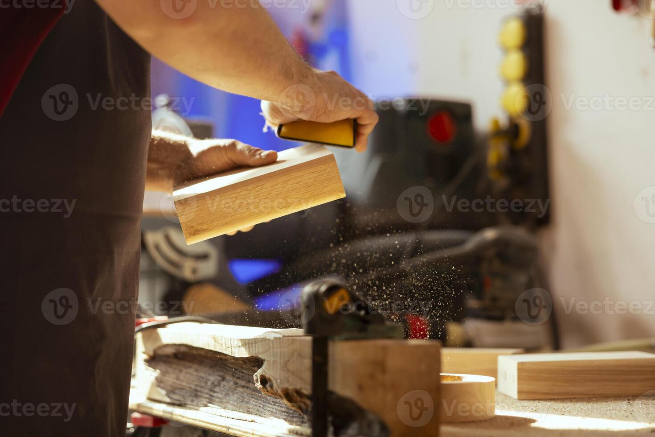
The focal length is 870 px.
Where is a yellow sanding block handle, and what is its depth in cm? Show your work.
Location: (321, 132)
Endpoints: (277, 130), (356, 133)
Span in the image = √((356 − 277)² + (133 − 130)²) = 79 px
True span ≈ 10.0 cm
Depth = focal length × true span ÷ span in the image = 870 × 10.0 ÷ 79 = 110.1 cm
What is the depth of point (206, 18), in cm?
83.4
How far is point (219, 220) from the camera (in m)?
1.03
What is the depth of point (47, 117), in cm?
92.6
